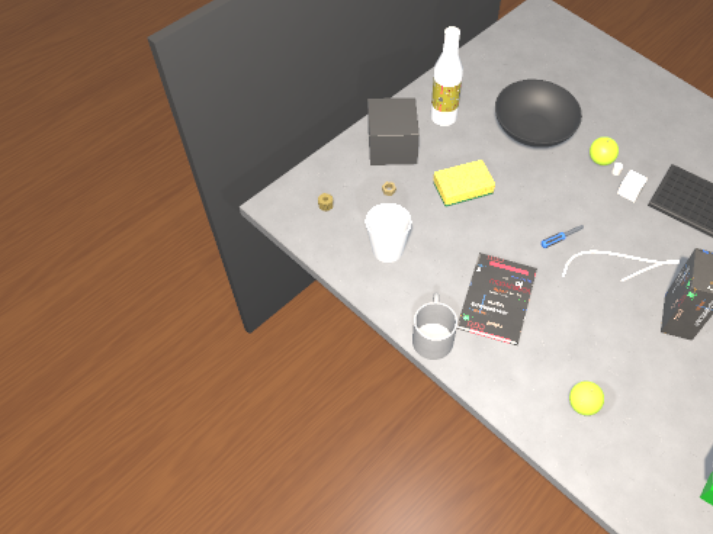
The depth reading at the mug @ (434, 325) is 4.5 ft.
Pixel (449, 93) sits 5.1 ft from the camera.
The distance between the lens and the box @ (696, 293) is 4.0 ft.
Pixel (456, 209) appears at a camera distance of 4.9 ft.
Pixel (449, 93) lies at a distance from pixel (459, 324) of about 1.7 ft.
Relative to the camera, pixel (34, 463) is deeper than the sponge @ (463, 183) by 1.5 ft.
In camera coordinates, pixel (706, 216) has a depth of 4.8 ft.
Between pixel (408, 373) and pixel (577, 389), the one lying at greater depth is pixel (408, 373).
